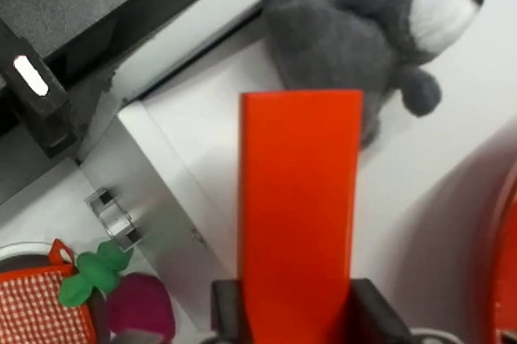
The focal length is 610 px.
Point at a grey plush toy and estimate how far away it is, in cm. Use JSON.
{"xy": [332, 51], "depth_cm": 16.5}
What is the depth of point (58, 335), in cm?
59.5
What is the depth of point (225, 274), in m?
0.201
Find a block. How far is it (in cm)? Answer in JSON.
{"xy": [299, 208], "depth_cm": 15.3}
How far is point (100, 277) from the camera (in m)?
0.560
